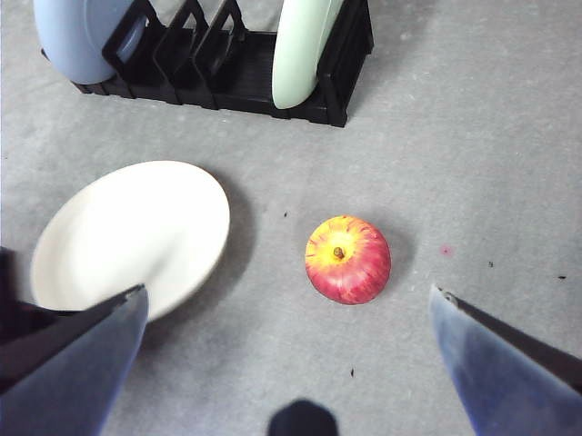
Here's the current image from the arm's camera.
For this image, determine the depth of the spot at (336, 189).
Roughly 42.0 centimetres
Give the pixel coordinates of a rack. If it isn't there, say "N/A".
(237, 82)
The apple is how far from the camera? If it isn't there, say "N/A".
Roughly 32.5 centimetres
Estimate how far from the lens the plate located at (137, 232) is. If it isn't there, say "N/A".
Roughly 46.2 centimetres
